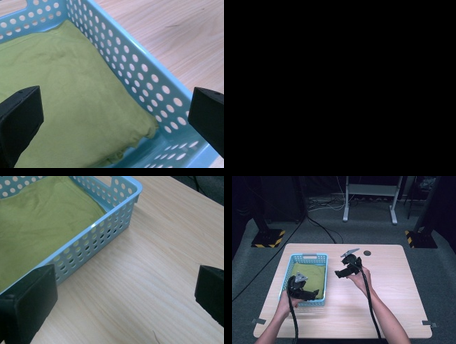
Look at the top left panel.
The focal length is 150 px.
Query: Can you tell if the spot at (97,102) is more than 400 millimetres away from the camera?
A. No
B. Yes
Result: A
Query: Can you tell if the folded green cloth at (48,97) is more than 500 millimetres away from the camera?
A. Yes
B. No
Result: B
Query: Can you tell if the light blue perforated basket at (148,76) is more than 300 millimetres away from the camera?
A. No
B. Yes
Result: A
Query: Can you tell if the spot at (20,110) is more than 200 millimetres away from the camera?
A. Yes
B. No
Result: B
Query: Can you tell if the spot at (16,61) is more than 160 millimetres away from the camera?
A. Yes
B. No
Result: A
